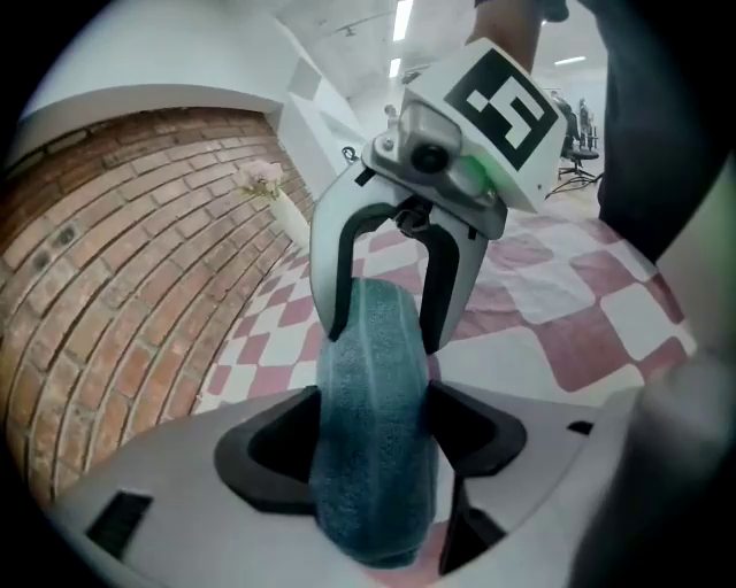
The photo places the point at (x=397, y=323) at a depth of 0.100m.
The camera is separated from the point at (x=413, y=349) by 0.100m.
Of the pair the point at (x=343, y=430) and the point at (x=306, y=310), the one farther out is the point at (x=306, y=310).
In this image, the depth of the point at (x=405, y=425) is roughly 0.062m.
